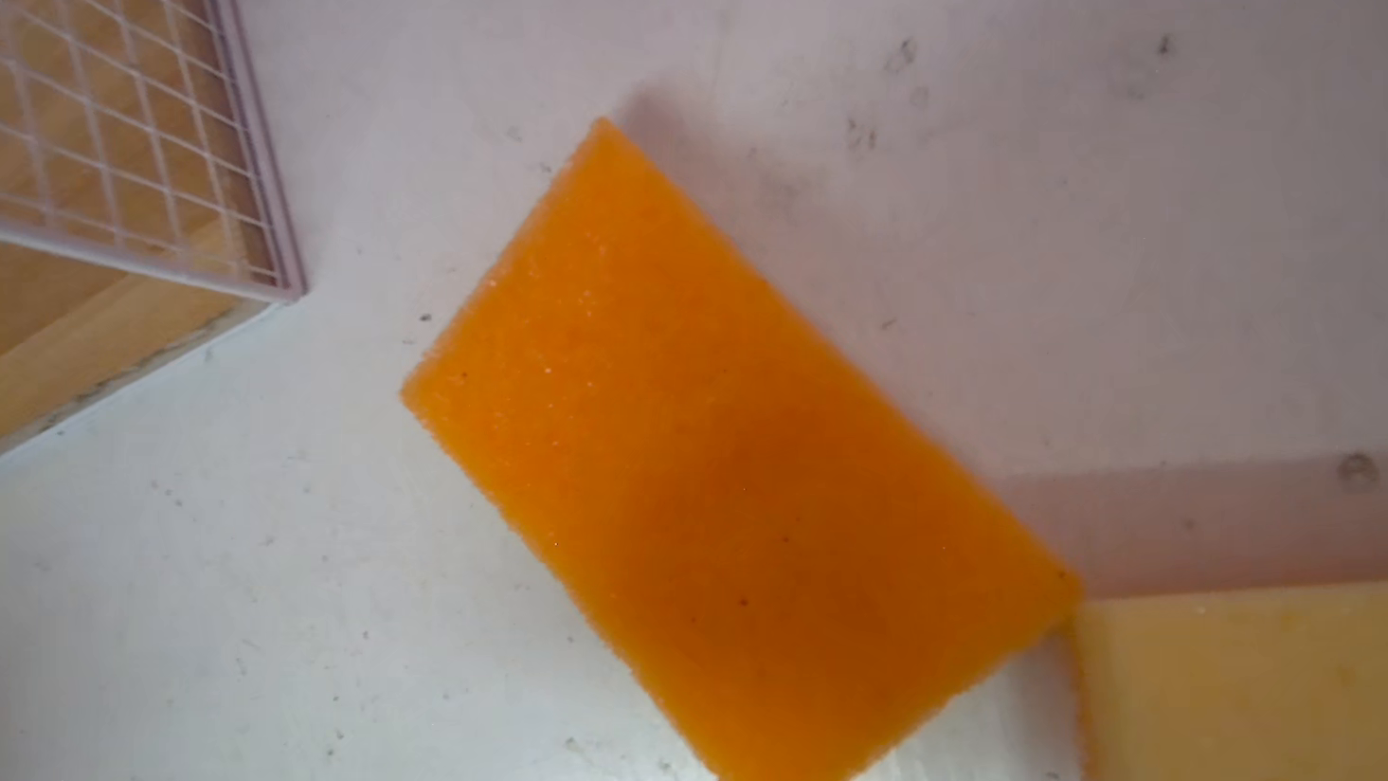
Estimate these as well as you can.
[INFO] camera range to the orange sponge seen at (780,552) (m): 0.12
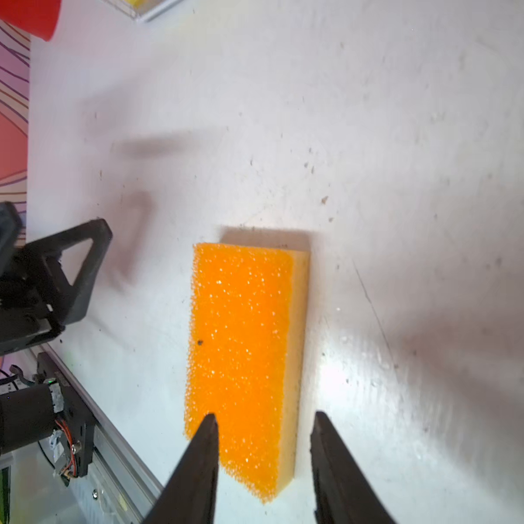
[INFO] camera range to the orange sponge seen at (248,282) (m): 0.15
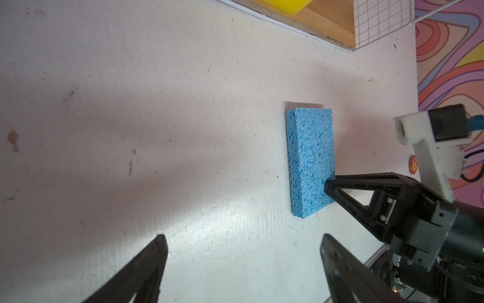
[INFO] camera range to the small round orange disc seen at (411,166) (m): 0.45
